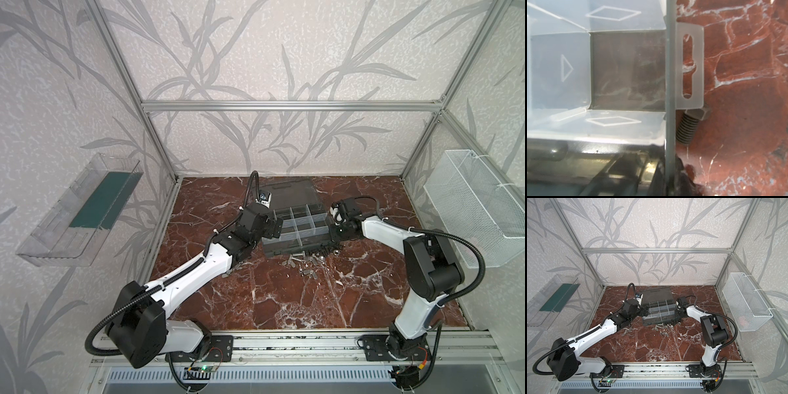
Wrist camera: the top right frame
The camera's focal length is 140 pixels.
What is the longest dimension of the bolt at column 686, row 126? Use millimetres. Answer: approx. 32 millimetres
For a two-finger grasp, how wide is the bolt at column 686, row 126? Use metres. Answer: approx. 0.015 metres
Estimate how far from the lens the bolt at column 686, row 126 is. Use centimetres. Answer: approx. 11.6 centimetres
